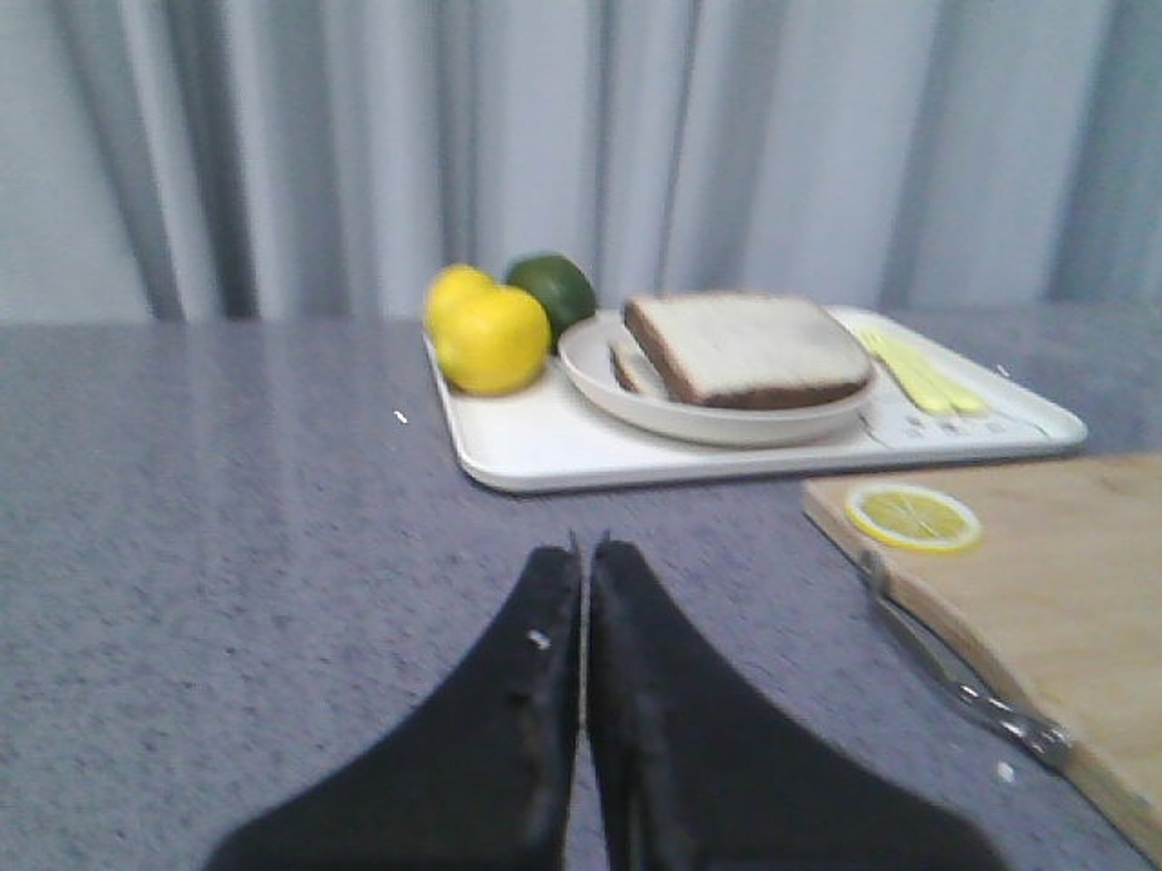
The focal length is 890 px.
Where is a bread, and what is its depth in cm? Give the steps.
Location: (728, 349)
Edges: (641, 350), (863, 350)
Span in pixels = 863 - 641 = 222 px
Actual span ~ 13.8 cm
Depth = focal length * actual span / span in pixels = 890 * 13.8 / 222 = 55.3 cm
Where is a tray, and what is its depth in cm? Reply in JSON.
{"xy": [538, 440], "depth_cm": 50.9}
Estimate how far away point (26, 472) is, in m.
0.451
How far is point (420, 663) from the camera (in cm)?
32.6
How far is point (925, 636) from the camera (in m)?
0.339
